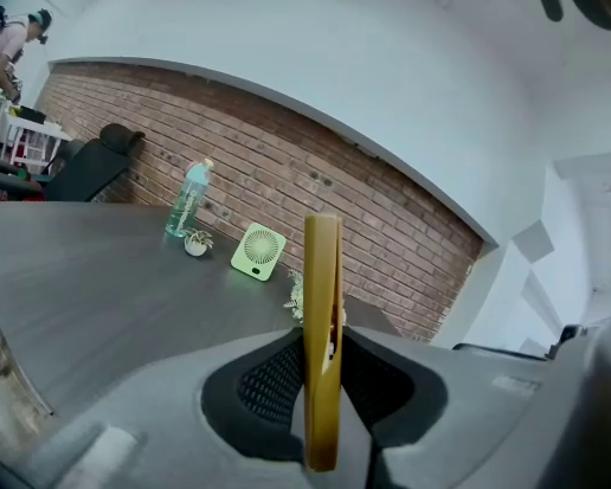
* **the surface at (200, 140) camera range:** 77.5 cm
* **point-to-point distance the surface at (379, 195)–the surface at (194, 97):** 114.0 cm
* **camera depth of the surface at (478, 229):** 74.1 cm
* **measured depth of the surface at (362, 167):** 79.8 cm
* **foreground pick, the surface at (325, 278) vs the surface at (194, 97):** The surface at (325, 278)
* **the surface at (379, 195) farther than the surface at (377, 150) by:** 11.4 cm
